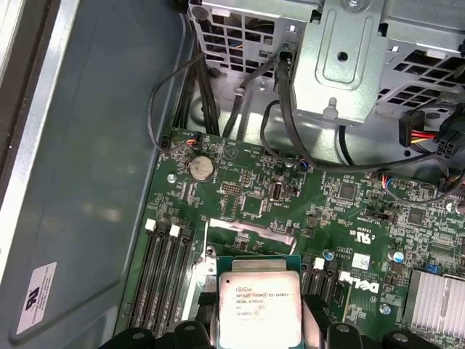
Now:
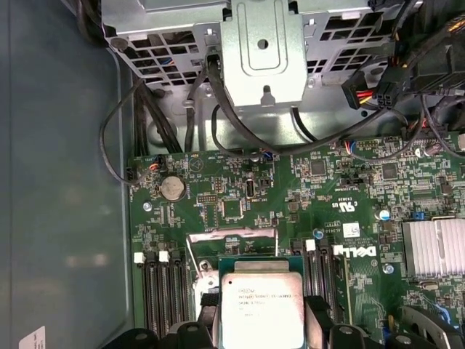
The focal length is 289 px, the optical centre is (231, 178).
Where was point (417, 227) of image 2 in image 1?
[427, 279]
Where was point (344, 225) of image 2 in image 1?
[356, 254]
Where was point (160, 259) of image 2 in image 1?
[171, 233]
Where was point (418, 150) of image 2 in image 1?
[450, 204]
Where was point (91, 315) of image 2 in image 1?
[94, 266]
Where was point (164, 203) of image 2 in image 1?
[189, 180]
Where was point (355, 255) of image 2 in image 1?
[357, 286]
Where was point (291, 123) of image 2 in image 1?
[333, 141]
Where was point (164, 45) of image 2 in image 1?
[241, 28]
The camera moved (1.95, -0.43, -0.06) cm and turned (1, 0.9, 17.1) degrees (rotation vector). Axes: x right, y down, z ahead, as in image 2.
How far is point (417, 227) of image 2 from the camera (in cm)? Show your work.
Same point in image 1: (427, 279)
Lens distortion: small
With the camera's turn undone = (427, 279) rotated by (-1, -0.9, -17.1) degrees = (443, 222)
Parallax in x = 443 - 417 = 26 px
Pixels from centre = 443 - 231 = 212 px
Depth = (focal length · move right - pixels from centre · move ahead) / parallax = (289 · 1.95 - 212 · (-0.06)) / 26 = (563.55 - (-12.72)) / 26 = 576.27 / 26 = 22.2 cm
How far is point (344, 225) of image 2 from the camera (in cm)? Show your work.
Same point in image 1: (356, 254)
Lens distortion: small
With the camera's turn undone = (356, 254) rotated by (-1, -0.9, -17.1) degrees = (369, 219)
Parallax in x = 369 - 344 = 25 px
Pixels from centre = 369 - 231 = 138 px
Depth = (focal length · move right - pixels from centre · move ahead) / parallax = (289 · 1.95 - 138 · (-0.06)) / 25 = (563.55 - (-8.28)) / 25 = 571.83 / 25 = 22.9 cm
